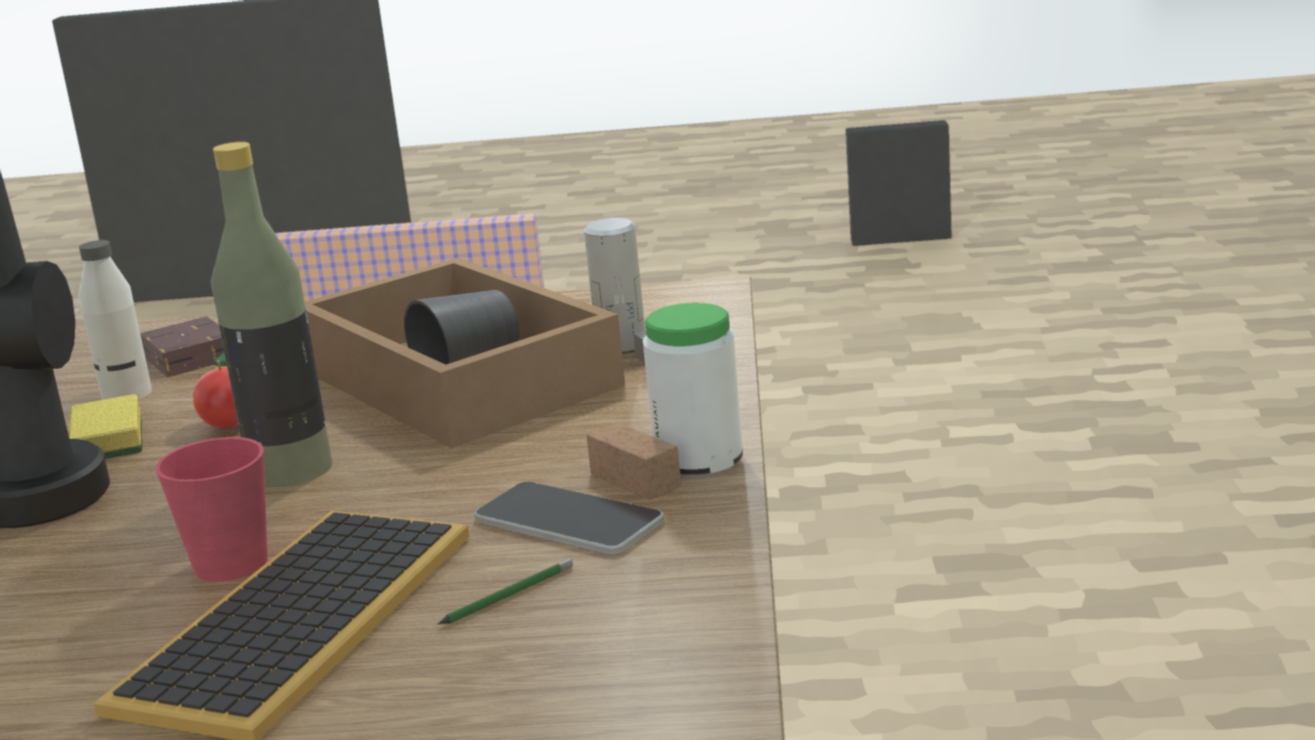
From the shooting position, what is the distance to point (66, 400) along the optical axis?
172.8 centimetres

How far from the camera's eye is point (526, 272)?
11.142 feet

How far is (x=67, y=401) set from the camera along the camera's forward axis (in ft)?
5.66

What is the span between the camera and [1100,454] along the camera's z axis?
3.12m

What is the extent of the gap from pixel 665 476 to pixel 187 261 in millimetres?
3434

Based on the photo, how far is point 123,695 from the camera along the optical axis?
112.7 cm

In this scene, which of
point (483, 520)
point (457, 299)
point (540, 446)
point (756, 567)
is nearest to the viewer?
point (756, 567)

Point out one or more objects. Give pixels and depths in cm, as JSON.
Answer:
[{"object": "cup", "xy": [460, 325], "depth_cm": 162.8}, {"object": "box", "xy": [634, 460], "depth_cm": 137.8}]

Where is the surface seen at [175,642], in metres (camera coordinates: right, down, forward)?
(-0.347, 0.196, 1.186)

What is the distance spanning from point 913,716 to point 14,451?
1.38 meters

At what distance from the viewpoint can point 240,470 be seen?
4.183 feet

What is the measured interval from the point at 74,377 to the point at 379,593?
717 millimetres

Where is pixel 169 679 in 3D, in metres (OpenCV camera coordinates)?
(-0.337, 0.213, 1.139)

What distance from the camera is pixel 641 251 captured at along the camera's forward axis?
15.170ft

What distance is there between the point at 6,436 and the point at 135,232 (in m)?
3.23

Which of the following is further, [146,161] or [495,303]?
[146,161]

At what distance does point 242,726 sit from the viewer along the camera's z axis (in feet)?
3.55

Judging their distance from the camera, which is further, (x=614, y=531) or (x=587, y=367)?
(x=587, y=367)
